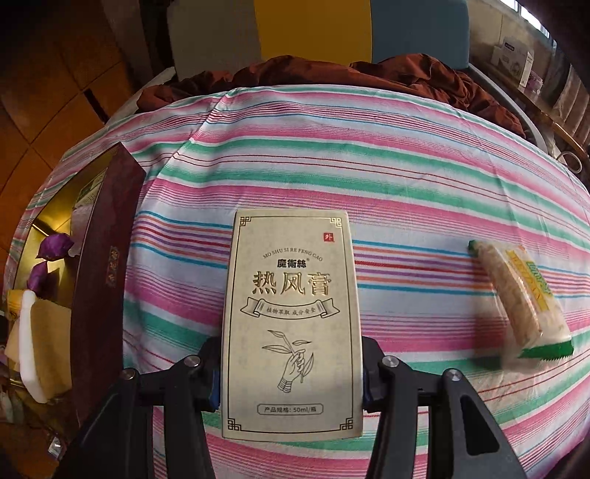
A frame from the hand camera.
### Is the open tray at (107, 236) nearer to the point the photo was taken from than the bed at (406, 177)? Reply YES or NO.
YES

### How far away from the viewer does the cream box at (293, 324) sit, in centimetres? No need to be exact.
8 centimetres from the camera.

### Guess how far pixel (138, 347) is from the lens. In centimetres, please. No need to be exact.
13 centimetres.

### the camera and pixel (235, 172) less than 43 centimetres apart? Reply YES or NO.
YES

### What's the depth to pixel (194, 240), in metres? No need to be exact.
It's roughly 0.16 metres from the lens.

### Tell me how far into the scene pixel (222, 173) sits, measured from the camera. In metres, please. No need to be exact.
I'd estimate 0.19 metres.

